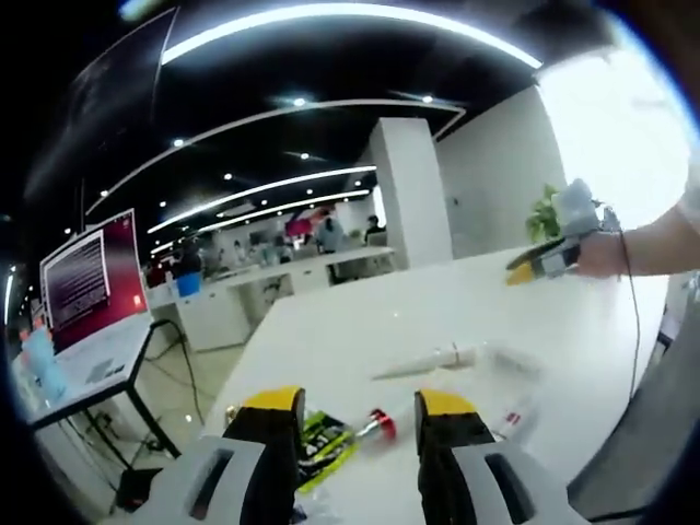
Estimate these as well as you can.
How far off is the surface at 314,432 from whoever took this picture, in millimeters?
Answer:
272
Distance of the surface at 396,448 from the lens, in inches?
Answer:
9.0
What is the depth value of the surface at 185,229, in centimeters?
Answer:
444.6
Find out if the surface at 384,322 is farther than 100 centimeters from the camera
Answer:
No.
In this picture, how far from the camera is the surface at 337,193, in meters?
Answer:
5.140
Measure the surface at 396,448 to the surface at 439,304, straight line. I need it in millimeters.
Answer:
501
